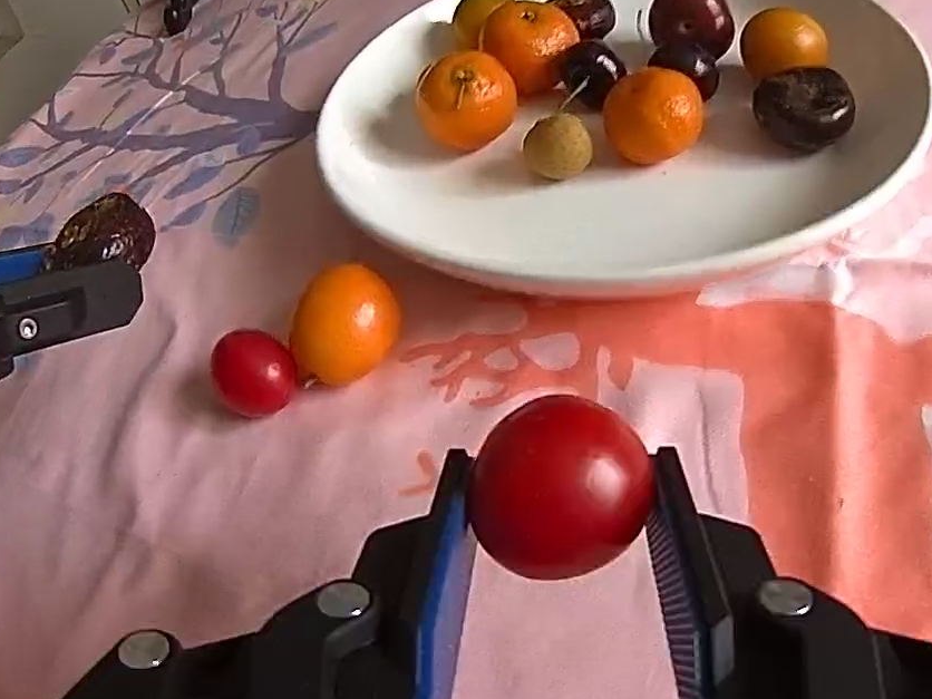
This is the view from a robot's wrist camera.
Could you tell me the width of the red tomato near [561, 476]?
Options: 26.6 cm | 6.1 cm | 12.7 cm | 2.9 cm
2.9 cm
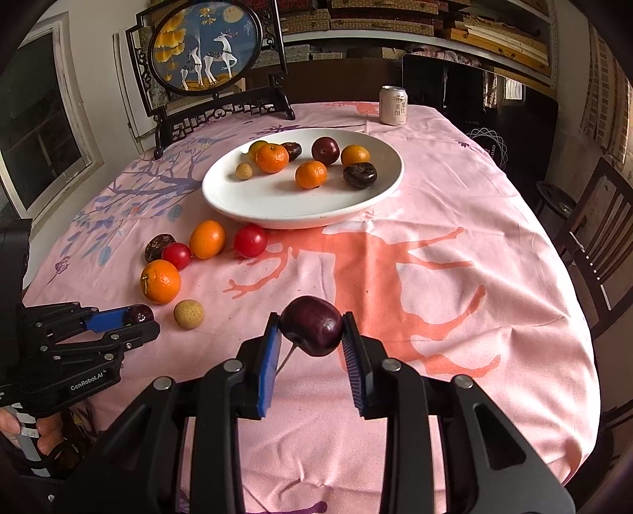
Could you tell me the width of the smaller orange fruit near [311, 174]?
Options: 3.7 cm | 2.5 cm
3.7 cm
